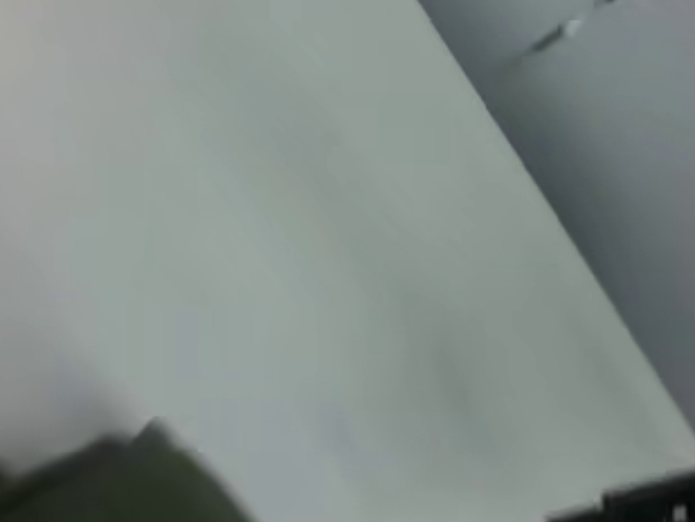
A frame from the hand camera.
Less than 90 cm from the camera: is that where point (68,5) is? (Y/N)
Y
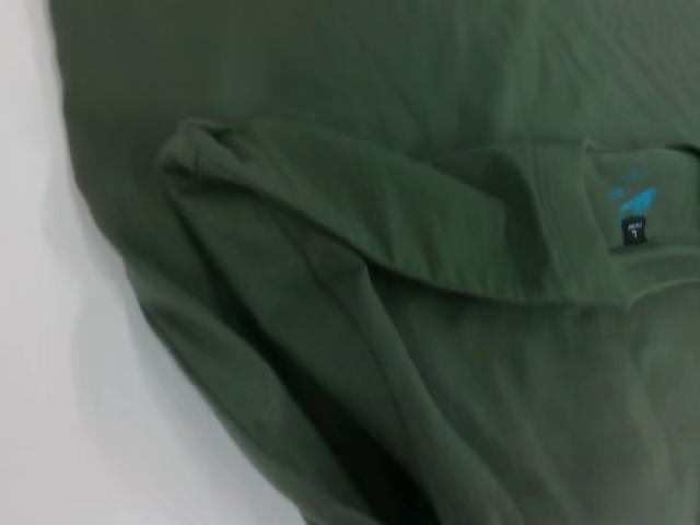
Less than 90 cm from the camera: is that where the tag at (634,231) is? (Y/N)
Y
